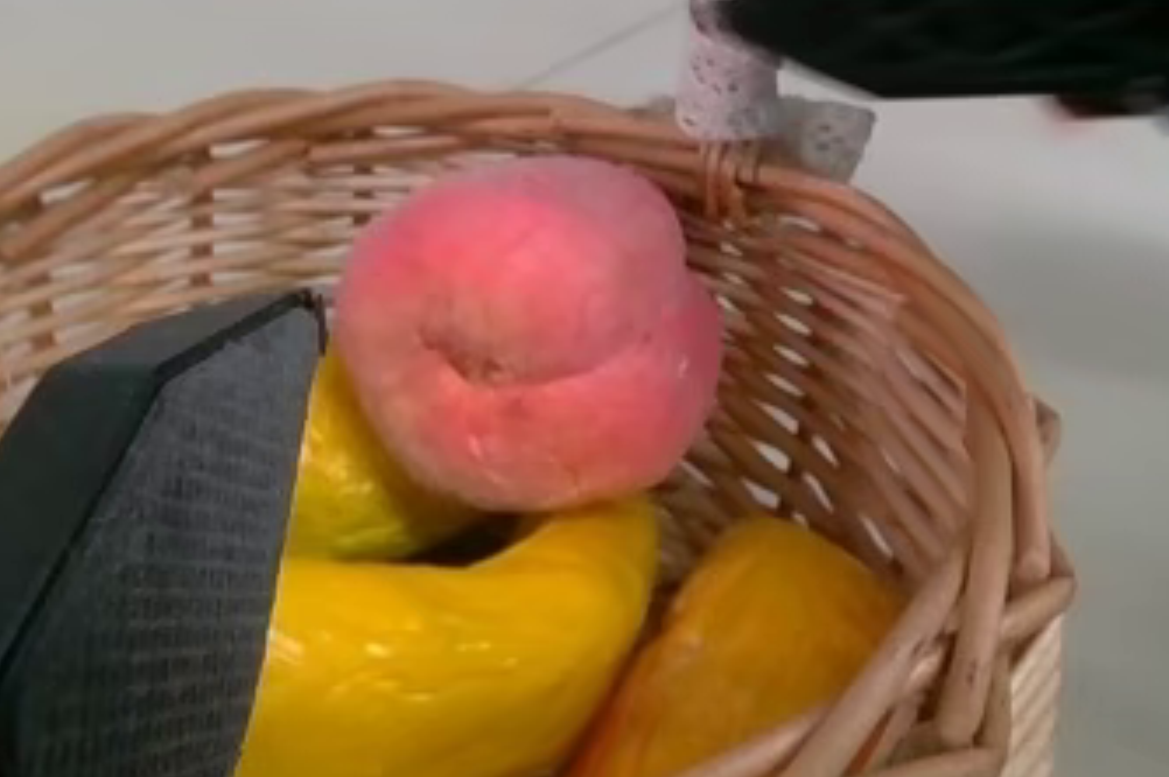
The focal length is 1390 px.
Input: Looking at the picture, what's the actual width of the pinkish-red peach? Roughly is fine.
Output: 6 cm
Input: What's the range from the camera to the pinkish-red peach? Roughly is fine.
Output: 22 cm
